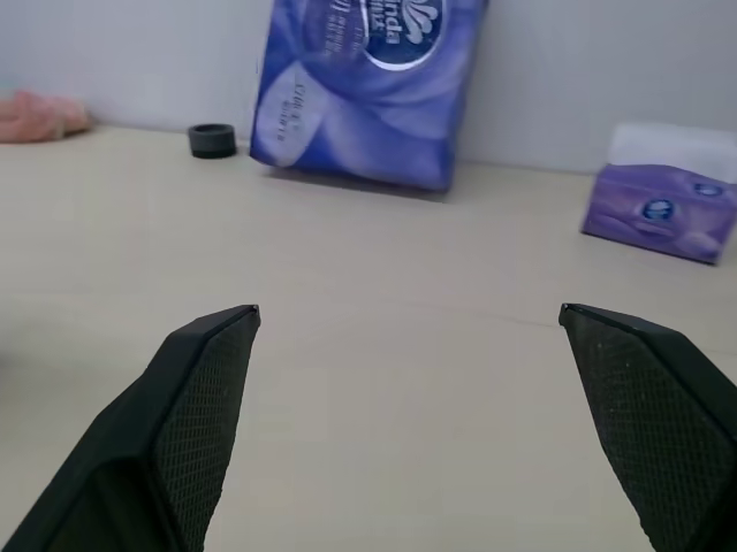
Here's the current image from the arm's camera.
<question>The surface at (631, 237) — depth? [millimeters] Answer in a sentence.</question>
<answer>Measured from the camera, the surface at (631, 237) is 443 mm away.</answer>
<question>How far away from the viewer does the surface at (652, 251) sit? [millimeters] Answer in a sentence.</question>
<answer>The surface at (652, 251) has a depth from the camera of 441 mm.</answer>
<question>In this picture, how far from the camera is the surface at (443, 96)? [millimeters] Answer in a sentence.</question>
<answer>In camera coordinates, the surface at (443, 96) has a depth of 490 mm.</answer>
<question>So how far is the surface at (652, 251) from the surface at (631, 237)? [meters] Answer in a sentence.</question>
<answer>Measured in 3D, the distance from the surface at (652, 251) to the surface at (631, 237) is 0.024 m.</answer>
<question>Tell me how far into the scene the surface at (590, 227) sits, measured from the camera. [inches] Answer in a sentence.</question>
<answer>From the viewpoint of this photo, the surface at (590, 227) is 18.1 in away.</answer>
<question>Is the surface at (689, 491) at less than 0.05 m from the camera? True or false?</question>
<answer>false</answer>
